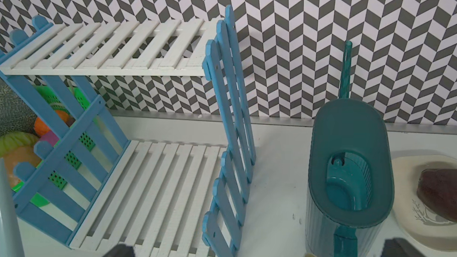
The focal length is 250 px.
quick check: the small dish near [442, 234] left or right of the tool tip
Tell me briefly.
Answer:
For the small dish near [442, 234], it's right.
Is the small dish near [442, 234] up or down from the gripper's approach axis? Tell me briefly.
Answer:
The gripper should go down.
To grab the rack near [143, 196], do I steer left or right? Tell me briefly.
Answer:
Easy: left.
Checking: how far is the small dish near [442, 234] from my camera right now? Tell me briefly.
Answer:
Approximately 37.1cm.
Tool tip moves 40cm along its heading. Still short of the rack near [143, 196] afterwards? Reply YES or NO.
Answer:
NO
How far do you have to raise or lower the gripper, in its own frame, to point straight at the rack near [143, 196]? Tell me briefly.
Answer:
Move the gripper 26.9cm down.
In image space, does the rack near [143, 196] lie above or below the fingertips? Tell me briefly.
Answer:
In the picture, the rack near [143, 196] is above the fingertips.
